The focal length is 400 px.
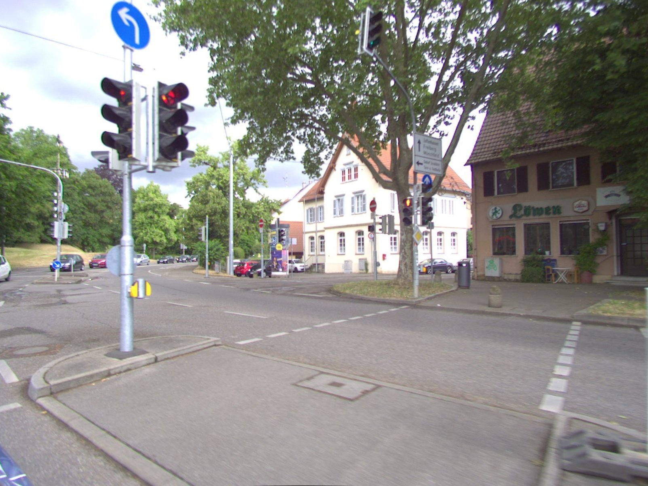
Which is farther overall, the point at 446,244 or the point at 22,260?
the point at 22,260

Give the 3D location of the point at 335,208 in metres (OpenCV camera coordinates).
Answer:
(1.05, -3.39, 40.65)

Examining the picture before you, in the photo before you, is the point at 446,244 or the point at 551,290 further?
the point at 446,244

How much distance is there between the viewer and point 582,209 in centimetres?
1943

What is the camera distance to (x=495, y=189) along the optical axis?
2245cm

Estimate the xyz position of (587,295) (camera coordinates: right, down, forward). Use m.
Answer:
(9.54, 1.83, 15.17)

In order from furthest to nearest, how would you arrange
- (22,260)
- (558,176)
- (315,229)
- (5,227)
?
(22,260) > (315,229) > (5,227) > (558,176)

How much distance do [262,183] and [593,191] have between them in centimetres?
3023

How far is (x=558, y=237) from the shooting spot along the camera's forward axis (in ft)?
66.4

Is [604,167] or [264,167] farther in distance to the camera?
[264,167]

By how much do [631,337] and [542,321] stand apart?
6.62ft

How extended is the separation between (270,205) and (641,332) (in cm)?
3718

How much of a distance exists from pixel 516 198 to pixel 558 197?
1.96 m

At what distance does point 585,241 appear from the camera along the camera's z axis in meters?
23.8

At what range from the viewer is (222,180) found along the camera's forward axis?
38.5 meters

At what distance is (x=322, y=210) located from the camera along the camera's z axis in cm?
4704

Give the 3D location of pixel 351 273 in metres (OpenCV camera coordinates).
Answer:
(2.58, 2.76, 38.45)

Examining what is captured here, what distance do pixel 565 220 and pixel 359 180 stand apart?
2030cm

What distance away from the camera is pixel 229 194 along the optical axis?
123 feet

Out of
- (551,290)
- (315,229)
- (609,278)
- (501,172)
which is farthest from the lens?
(315,229)

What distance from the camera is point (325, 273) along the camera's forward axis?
41.7 metres

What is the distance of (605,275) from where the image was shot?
18.9 meters

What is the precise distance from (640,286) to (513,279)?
525cm
